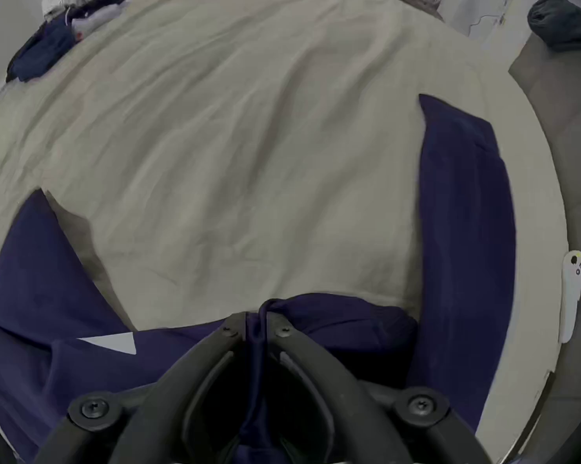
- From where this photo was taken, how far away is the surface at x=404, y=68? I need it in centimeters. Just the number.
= 17.3
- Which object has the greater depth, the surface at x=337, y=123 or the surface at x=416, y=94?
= surface at x=416, y=94
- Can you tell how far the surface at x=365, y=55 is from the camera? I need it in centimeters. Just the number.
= 17.0
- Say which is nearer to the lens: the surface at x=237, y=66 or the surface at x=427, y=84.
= surface at x=237, y=66
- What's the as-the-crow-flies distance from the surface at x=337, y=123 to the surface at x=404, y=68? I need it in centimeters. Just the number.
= 13.7
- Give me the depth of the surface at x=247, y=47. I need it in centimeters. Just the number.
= 15.6
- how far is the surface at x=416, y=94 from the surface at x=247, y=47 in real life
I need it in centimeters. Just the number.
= 16.3
